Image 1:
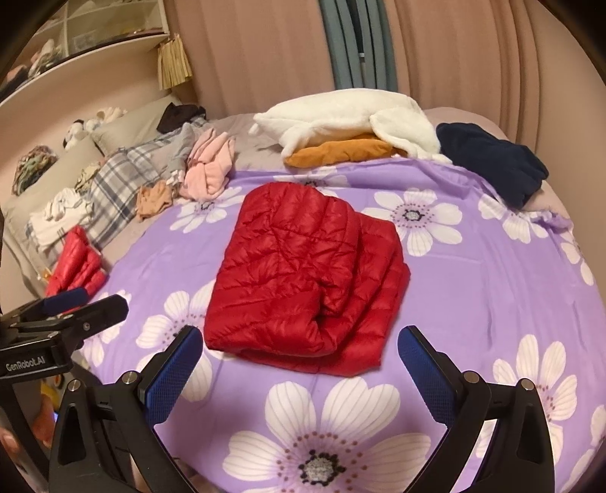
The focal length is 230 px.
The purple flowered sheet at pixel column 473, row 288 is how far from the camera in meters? Depth: 0.292 m.
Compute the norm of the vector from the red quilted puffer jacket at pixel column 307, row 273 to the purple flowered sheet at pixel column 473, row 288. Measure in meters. Just about 0.267 m.
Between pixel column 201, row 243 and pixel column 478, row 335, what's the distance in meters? The distance is about 0.569 m.
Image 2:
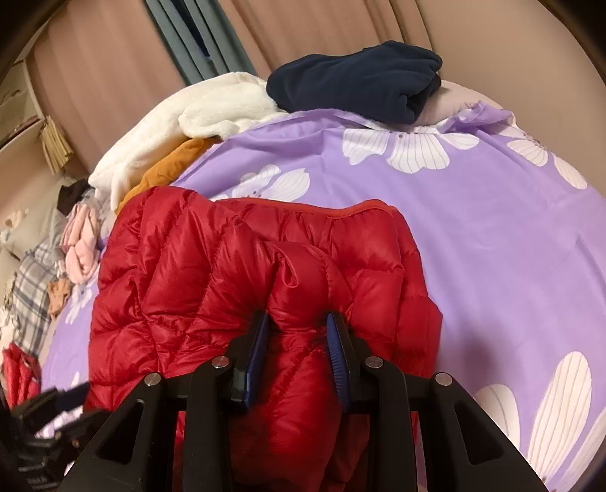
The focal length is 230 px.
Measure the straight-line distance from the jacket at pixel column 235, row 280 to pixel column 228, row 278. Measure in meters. ~0.004 m
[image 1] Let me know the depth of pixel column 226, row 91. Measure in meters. The depth is 1.142 m.
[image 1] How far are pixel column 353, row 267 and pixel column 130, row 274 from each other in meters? Close to 0.548 m.
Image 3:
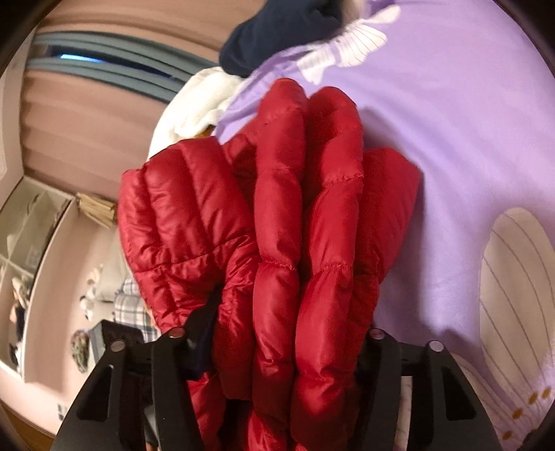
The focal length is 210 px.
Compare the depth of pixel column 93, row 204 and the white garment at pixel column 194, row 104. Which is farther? Pixel column 93, row 204, it's more distant.
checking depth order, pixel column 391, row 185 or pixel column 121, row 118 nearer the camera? The nearer one is pixel column 391, row 185.
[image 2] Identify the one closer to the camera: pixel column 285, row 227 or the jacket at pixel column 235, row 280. The jacket at pixel column 235, row 280 sits closer.
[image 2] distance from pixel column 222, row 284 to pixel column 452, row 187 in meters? Around 0.231 m.
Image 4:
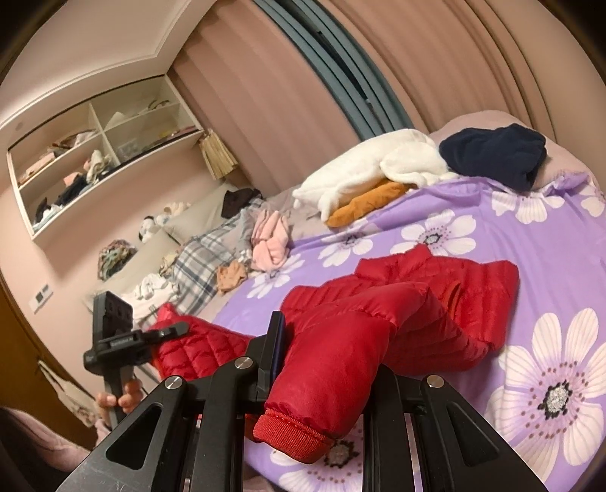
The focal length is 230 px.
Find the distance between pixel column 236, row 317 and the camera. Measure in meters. I'd say 0.743 m.
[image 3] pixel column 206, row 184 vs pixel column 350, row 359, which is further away Looks like pixel column 206, row 184.
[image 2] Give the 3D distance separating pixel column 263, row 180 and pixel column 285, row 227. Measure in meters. That's roughly 0.262 m.
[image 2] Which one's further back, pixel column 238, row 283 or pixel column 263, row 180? The more distant is pixel column 263, row 180.
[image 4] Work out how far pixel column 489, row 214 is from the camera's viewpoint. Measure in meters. 0.416 m or so.
